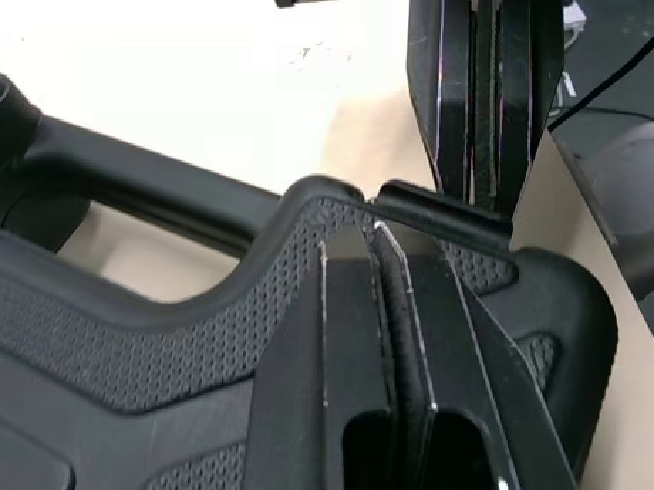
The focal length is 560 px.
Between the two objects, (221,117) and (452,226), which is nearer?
(452,226)

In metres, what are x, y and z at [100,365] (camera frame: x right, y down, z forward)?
(-0.040, 0.021, 0.098)

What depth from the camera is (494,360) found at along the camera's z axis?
0.07 meters

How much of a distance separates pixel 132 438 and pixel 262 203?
6.6cm

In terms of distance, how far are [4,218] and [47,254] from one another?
48 millimetres

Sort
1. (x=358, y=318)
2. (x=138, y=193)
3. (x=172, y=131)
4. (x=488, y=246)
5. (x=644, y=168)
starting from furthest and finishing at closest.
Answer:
(x=644, y=168) → (x=172, y=131) → (x=138, y=193) → (x=488, y=246) → (x=358, y=318)

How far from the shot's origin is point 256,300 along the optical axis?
0.10 metres

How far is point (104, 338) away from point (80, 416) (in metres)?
0.01

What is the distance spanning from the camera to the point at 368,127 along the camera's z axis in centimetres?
22.0

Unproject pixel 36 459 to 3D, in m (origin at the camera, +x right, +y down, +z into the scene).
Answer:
(-0.047, 0.035, 0.090)

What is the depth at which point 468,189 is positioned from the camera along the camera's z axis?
126 millimetres

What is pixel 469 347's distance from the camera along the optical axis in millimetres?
66

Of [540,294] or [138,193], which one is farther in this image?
[138,193]

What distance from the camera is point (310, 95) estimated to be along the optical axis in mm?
236

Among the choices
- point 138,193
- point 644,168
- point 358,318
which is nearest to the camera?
point 358,318

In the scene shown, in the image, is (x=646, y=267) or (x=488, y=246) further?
(x=646, y=267)

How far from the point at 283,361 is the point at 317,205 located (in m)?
0.05

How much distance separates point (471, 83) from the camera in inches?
4.82

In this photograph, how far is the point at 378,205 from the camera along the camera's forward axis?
11.3 cm

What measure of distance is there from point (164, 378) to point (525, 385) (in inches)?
2.32

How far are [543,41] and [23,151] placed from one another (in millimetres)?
138

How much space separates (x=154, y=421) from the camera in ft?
0.30

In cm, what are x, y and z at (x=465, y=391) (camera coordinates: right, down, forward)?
(1.5, 1.6, 6.0)
